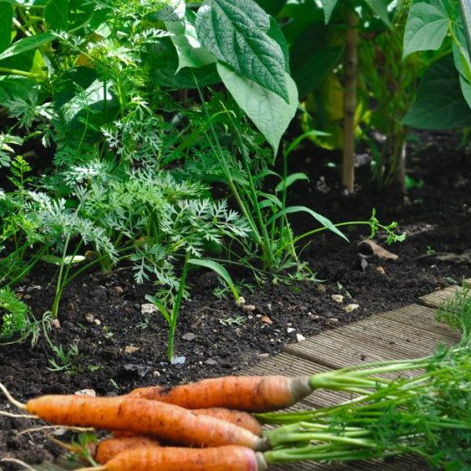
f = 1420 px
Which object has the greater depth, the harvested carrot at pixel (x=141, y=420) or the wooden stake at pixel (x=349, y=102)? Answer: the wooden stake
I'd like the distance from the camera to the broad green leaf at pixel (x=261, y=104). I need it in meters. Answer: Looks like 1.26 m.
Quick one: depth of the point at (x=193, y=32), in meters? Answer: Close to 1.27 m.
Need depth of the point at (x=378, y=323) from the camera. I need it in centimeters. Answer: Looks like 126 cm.
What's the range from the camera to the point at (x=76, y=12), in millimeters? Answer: The point at (x=76, y=12) sits about 1307 mm away.
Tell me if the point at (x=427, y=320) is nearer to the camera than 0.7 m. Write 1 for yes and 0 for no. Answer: 0
